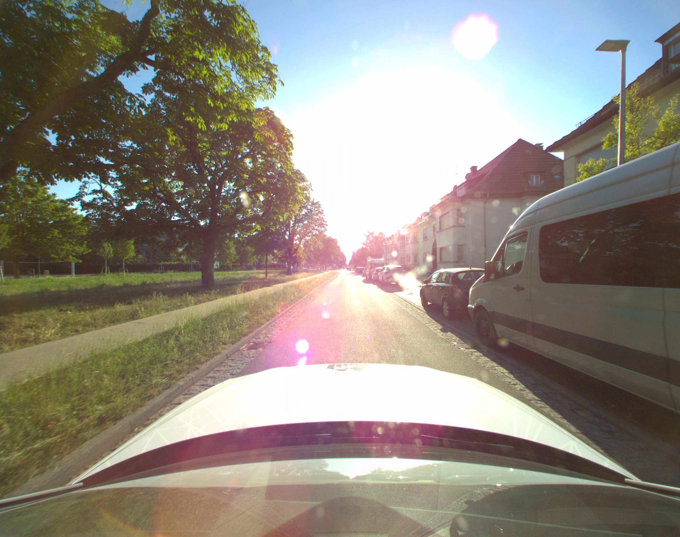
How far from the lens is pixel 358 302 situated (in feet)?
35.8

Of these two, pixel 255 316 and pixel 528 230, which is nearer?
pixel 528 230

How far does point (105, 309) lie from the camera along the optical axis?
7403 millimetres

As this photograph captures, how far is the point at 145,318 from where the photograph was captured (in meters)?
7.32

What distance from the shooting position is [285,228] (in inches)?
1499

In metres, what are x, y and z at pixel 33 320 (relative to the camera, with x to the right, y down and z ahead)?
(-6.99, 1.20, 5.72)

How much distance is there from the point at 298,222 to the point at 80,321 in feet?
84.5

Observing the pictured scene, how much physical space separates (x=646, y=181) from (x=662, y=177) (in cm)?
10

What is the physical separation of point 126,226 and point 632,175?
15.4 meters

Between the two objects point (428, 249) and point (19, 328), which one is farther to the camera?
point (428, 249)

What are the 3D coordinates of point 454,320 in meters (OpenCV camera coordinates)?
(3.16, 1.52, 7.33)

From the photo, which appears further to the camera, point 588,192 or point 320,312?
point 320,312

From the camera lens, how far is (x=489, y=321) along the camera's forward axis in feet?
15.7

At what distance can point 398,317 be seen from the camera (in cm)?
784

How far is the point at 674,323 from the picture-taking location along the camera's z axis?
2.03 meters

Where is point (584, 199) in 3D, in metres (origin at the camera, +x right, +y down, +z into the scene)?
(2.75, -0.77, 2.92)

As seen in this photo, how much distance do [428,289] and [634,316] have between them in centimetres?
692

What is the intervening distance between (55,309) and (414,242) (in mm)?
34801

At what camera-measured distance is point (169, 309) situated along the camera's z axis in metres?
8.62

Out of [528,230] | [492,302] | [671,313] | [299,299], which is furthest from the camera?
[299,299]

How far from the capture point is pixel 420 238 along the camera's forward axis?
115 feet

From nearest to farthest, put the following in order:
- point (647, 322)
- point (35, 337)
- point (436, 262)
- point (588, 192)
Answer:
point (647, 322), point (588, 192), point (35, 337), point (436, 262)

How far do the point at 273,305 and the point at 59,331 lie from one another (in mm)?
5130
